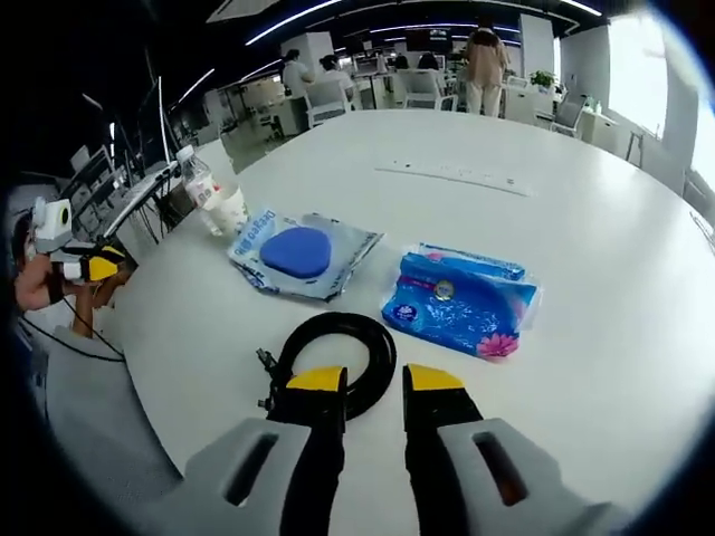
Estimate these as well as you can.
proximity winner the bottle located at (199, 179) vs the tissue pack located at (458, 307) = tissue pack
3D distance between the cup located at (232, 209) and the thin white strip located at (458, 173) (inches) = 15.2
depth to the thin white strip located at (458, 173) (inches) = 15.5
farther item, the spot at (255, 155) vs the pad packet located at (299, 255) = spot at (255, 155)
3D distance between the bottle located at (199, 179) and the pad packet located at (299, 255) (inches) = 9.3
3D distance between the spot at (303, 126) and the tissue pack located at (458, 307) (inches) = 160.1
